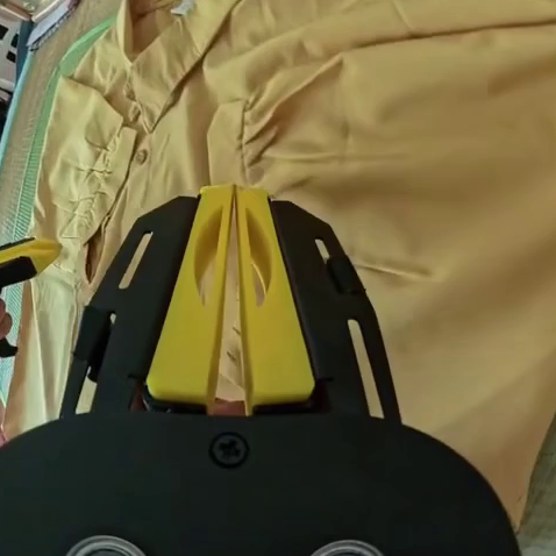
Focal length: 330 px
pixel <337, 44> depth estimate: 18 centimeters.
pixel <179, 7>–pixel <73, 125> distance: 27 centimeters.
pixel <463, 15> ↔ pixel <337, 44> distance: 9 centimeters.
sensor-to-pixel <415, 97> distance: 17 centimeters.
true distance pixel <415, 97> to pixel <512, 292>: 12 centimeters.
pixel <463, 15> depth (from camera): 13 centimeters.
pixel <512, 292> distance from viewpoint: 16 centimeters.
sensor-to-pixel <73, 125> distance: 41 centimeters.
